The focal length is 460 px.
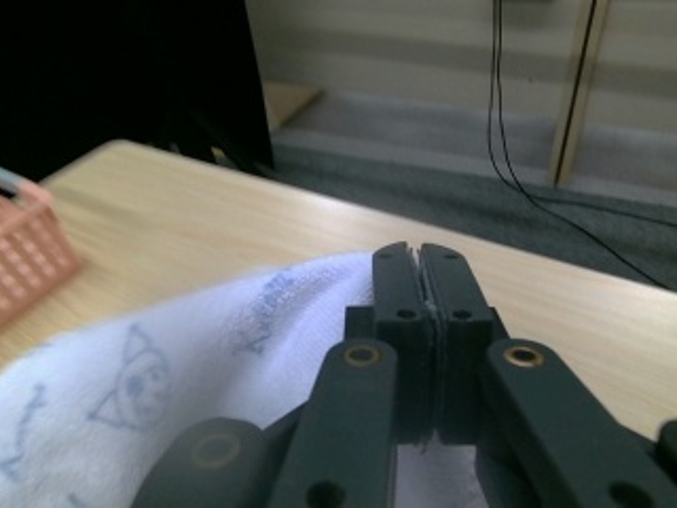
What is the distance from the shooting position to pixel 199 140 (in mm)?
1379

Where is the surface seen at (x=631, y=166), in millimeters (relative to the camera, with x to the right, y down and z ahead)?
(980, -294, 1459)

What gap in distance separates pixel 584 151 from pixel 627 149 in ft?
0.47

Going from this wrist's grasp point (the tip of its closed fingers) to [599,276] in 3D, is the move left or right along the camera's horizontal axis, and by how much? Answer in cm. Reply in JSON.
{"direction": "right", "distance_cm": 20.6}

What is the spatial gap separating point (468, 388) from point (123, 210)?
0.56m

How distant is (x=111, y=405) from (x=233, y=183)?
46.3cm

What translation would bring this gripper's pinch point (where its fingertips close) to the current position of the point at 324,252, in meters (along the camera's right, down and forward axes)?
(-0.030, -0.007, 0.339)

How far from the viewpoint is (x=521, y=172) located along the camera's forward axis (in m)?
1.52

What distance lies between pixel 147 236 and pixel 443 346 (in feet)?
1.61

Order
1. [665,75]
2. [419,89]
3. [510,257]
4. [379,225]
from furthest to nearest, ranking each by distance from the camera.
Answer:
[419,89]
[665,75]
[379,225]
[510,257]

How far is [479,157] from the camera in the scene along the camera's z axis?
5.345 feet

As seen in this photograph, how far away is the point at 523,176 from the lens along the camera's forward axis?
1505 mm

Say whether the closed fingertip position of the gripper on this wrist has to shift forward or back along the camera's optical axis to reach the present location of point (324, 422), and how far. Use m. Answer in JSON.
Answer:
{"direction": "back", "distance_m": 0.056}

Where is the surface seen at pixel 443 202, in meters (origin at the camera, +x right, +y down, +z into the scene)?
(0.345, -0.170, 1.489)

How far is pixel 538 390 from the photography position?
0.06m

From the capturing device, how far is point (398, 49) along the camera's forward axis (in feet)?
4.75

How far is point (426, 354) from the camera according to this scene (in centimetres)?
7.8

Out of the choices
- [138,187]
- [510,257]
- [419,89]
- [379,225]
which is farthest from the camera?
[419,89]

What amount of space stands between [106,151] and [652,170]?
1.56m

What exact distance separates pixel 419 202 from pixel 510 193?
11.74 inches

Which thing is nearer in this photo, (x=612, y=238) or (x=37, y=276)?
(x=37, y=276)

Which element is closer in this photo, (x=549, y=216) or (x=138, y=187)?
(x=138, y=187)

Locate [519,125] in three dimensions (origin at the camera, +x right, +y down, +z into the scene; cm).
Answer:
(61.6, -43.6, 151.8)

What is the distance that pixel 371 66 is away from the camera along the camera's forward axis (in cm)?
154.1

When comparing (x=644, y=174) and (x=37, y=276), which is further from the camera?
(x=644, y=174)

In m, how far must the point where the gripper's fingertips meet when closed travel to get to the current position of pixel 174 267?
0.40

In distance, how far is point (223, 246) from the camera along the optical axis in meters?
0.48
